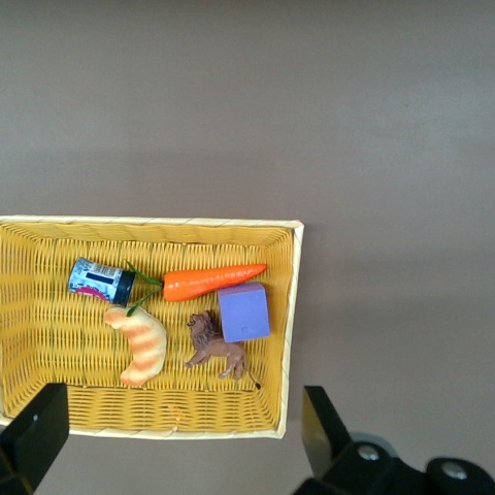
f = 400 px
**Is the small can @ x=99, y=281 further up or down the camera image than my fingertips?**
up

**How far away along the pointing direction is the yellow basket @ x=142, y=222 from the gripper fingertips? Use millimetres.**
322 mm

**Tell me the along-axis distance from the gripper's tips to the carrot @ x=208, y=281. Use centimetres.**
36.6 cm

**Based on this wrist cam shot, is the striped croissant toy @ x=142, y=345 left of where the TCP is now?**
yes

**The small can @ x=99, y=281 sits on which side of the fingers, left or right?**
left

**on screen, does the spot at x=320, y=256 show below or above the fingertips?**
above

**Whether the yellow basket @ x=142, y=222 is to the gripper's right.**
no

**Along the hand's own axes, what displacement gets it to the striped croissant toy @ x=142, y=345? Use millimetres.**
83 mm left; 112 mm down; 359 mm forward

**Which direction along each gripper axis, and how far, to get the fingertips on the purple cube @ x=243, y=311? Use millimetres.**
49 mm right; 59 mm down; 337 mm forward

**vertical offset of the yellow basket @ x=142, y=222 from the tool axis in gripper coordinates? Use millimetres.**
55 mm up

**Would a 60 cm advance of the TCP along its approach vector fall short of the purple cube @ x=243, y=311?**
no

